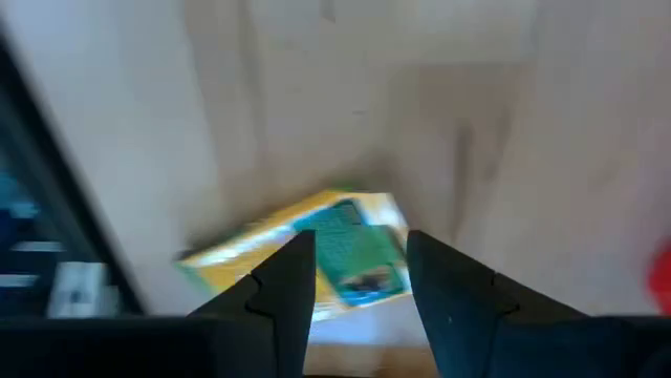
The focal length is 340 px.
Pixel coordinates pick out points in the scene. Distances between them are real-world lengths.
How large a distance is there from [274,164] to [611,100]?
0.428ft

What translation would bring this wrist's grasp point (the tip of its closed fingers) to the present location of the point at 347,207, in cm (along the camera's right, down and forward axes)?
(-0.5, -1.0, 3.3)

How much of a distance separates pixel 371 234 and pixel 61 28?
141 millimetres

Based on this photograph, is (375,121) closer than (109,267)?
Yes

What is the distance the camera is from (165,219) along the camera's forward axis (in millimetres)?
169

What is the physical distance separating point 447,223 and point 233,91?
0.357 ft

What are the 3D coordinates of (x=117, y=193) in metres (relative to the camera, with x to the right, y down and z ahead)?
(-0.103, 0.003, 0.162)

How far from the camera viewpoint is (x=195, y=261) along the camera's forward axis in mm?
174

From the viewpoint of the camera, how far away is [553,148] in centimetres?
13.4

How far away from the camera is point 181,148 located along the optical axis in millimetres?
146

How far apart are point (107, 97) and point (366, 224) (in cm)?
11.7

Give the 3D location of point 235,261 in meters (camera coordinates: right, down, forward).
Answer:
(-0.047, 0.036, 0.164)

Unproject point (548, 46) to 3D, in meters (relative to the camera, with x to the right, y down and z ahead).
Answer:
(0.073, -0.047, 0.114)

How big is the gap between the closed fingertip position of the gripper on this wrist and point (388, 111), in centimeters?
5.3

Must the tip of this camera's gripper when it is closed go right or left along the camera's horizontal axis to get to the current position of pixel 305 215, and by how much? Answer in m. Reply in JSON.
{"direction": "left", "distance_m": 0.022}

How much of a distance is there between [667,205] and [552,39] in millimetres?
95

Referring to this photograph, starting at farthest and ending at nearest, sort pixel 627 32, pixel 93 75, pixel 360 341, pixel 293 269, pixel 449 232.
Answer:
pixel 360 341
pixel 449 232
pixel 93 75
pixel 627 32
pixel 293 269

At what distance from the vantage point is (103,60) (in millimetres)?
128

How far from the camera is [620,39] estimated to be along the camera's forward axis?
0.111 m

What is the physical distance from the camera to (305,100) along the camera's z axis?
0.429ft

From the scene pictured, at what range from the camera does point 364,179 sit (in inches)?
5.83

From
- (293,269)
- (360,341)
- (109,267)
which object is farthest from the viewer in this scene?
(360,341)

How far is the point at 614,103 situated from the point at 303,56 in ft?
0.375

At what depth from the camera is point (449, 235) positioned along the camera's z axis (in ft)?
0.530

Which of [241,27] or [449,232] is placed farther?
[449,232]

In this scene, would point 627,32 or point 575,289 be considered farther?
point 575,289

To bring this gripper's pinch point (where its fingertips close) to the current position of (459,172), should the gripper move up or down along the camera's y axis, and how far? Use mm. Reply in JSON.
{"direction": "up", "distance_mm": 25}
